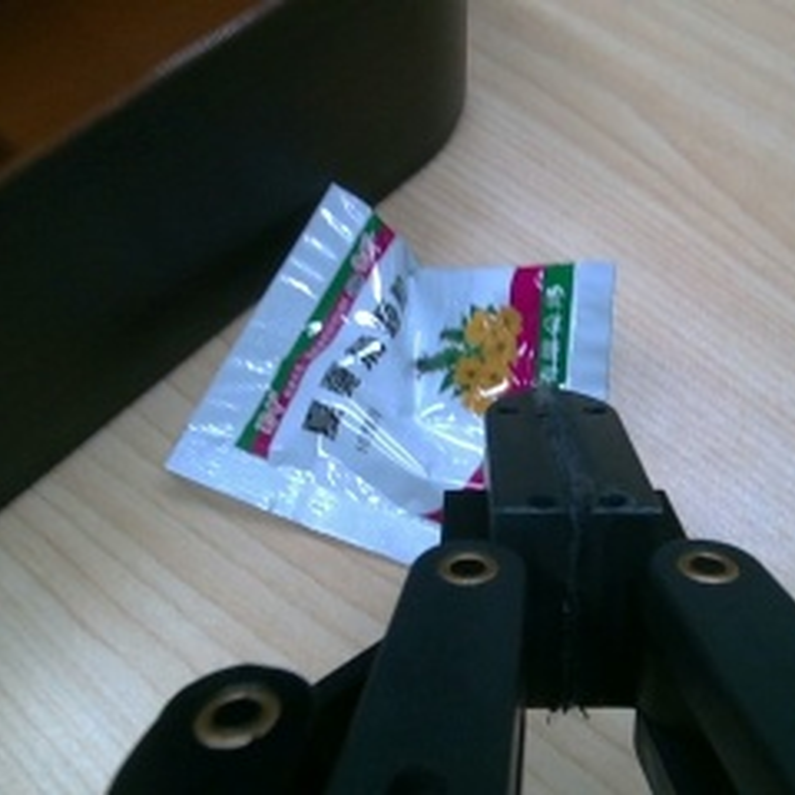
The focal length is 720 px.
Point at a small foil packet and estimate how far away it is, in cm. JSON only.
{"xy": [385, 342], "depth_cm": 15.2}
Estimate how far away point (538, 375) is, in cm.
14.6
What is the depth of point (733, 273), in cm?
17.7
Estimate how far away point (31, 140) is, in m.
0.18
